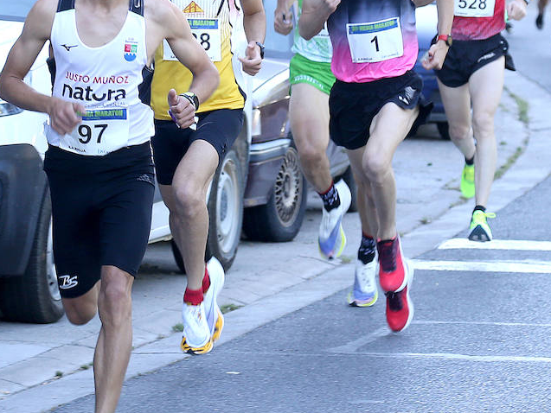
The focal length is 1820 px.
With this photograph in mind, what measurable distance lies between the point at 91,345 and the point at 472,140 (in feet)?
15.1

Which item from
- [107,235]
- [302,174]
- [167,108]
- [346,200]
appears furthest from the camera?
[302,174]

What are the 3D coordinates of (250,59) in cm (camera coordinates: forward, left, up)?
(788, 11, 64)

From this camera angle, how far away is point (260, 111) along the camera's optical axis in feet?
33.8

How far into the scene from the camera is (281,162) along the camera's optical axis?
10673 mm

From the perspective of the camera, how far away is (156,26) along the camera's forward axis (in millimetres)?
6095

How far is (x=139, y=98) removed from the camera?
6162 millimetres

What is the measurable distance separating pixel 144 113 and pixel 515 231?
229 inches

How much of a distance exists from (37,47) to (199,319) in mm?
1814

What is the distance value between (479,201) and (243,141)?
1.66 meters

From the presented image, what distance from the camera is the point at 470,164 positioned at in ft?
39.7

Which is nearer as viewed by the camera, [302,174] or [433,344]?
[433,344]

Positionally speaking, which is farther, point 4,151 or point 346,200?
point 346,200

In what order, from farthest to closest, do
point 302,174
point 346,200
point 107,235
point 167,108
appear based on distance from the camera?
point 302,174
point 346,200
point 167,108
point 107,235

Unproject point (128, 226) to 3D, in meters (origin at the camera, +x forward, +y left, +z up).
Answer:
(5.97, 0.48, -0.07)

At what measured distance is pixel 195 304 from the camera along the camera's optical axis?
7.46 meters

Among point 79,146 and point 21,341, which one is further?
point 21,341

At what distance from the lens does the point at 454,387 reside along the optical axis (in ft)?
23.8

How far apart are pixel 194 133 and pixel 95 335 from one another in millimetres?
1324

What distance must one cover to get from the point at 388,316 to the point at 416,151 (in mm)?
7540

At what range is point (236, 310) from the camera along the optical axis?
29.7ft

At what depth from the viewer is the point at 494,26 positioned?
35.5 feet

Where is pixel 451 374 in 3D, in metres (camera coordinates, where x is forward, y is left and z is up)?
(7.48, -0.72, -0.69)
